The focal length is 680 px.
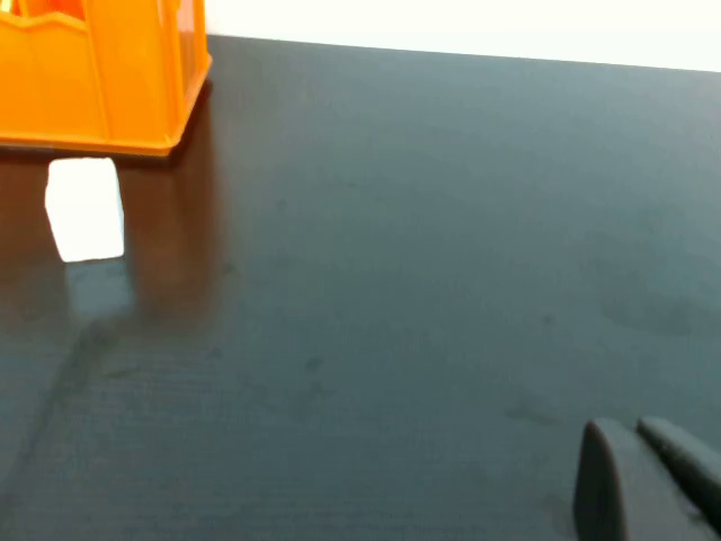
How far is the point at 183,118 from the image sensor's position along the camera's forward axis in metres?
0.442

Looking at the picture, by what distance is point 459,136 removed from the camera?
1.627ft

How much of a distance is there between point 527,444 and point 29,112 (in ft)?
1.138

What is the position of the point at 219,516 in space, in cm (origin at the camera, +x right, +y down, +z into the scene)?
(-5.2, 8.6, 25.6)

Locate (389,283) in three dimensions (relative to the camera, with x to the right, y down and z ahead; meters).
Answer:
(0.016, -0.001, 0.364)

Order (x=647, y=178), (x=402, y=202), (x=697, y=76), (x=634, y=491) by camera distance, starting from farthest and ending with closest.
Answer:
(x=697, y=76), (x=647, y=178), (x=402, y=202), (x=634, y=491)

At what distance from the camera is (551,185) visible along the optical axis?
454 mm

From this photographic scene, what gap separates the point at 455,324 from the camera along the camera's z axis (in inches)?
13.54

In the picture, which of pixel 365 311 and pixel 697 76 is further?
pixel 697 76

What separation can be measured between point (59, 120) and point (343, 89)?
214 millimetres

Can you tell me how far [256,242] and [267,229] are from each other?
14 mm

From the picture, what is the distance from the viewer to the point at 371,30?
0.622 meters

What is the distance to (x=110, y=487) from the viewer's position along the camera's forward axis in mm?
261

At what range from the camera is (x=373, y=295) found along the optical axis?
35.5 cm

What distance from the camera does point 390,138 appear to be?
48.6 centimetres

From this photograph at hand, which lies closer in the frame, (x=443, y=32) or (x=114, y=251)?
(x=114, y=251)

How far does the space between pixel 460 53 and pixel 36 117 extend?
364 mm

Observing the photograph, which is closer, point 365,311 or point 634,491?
point 634,491

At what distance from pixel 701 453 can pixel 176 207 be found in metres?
0.346

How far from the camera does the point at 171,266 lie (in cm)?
36.1

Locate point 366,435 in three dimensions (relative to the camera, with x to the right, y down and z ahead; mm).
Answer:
(3, 63, 288)

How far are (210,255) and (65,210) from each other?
0.242ft

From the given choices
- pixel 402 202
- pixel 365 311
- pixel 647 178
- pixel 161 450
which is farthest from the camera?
pixel 647 178
